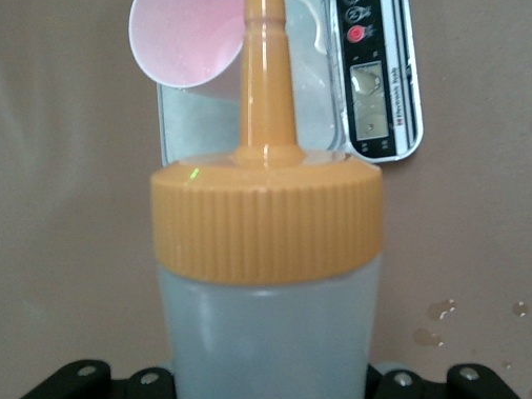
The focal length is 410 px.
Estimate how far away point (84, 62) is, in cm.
39.3
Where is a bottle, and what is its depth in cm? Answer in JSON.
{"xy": [267, 227], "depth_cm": 6.7}
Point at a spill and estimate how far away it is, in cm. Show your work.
Pixel: (437, 311)
Edges: (428, 314), (455, 306)
Size in pixels = sqrt((455 - 428)**2 + (314 - 306)**2) = 28 px
True size ~ 2.0 cm
Distance from the camera = focal length * true size / size in pixels = 410 * 2.0 / 28 = 29.3 cm
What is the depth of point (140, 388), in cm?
10.3
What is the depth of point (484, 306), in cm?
28.4
